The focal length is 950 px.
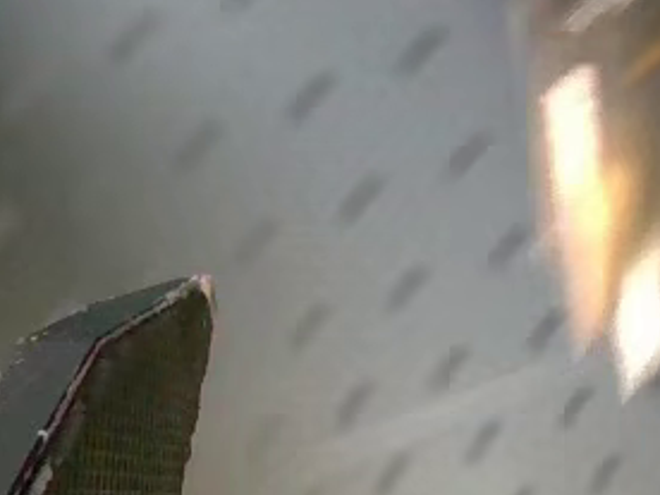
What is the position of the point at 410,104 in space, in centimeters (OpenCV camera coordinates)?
(1.7, -3.1, 20.6)

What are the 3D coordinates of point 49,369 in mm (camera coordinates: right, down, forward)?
(-21, 9, 76)

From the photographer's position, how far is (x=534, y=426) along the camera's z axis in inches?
10.34

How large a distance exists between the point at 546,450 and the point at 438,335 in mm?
55

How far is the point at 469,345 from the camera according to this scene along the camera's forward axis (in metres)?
0.246

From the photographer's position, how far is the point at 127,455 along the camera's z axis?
79mm

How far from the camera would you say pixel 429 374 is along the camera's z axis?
25.1 centimetres

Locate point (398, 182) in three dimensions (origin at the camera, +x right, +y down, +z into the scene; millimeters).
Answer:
(16, -15, 218)

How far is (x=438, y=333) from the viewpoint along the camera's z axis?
243 millimetres

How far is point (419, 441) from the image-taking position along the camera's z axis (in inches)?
10.45

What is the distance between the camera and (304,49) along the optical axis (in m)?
0.202

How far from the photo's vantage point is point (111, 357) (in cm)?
7.7

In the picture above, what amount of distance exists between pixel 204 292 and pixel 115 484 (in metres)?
0.028

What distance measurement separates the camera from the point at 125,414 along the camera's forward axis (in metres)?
0.079
